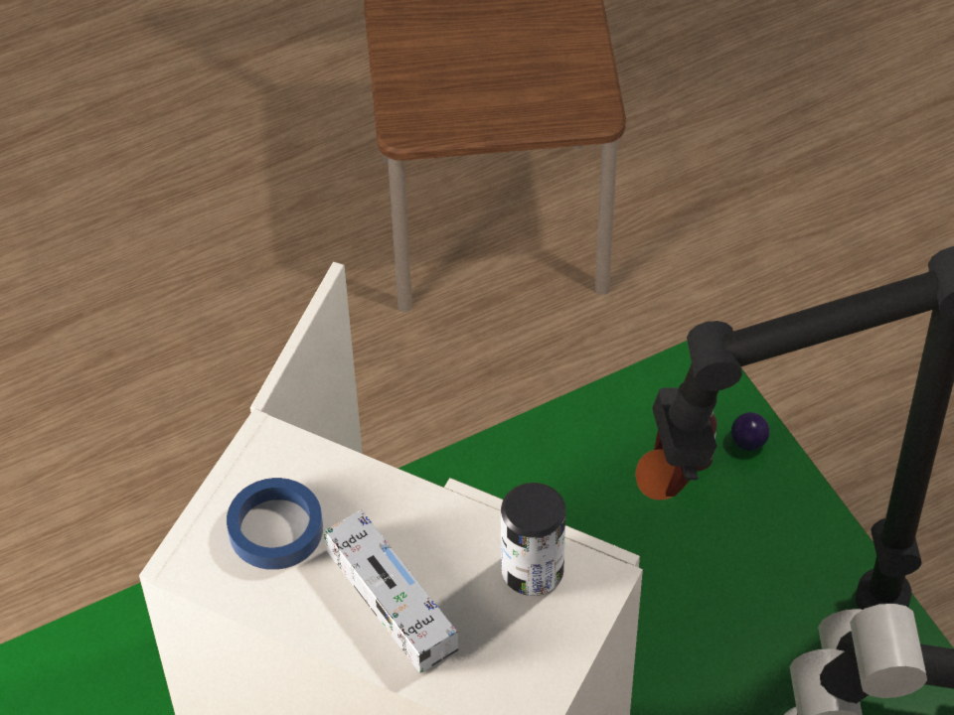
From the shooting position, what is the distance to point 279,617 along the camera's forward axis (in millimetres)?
2308

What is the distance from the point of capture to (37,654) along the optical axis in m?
3.090

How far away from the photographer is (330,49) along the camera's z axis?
4653 millimetres

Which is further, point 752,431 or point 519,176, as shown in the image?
point 519,176

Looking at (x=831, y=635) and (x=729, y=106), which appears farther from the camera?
(x=729, y=106)

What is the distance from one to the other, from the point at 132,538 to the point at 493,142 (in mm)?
948

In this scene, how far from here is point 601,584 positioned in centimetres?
232.6

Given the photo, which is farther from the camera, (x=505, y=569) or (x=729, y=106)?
(x=729, y=106)

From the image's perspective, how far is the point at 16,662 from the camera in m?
3.082

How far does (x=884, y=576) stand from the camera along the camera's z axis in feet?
9.948

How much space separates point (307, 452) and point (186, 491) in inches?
62.86

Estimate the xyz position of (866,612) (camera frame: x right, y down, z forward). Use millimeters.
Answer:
(488, 319, 2776)

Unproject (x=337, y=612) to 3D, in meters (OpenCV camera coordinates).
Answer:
(-0.146, 0.266, 2.310)

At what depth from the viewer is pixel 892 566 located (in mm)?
2987

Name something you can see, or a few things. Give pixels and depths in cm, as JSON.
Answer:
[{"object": "ball", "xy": [750, 431], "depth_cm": 323.9}]

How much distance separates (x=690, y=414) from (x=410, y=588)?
54.8 cm

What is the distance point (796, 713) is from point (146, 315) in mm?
1733

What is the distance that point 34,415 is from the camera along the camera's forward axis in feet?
13.427
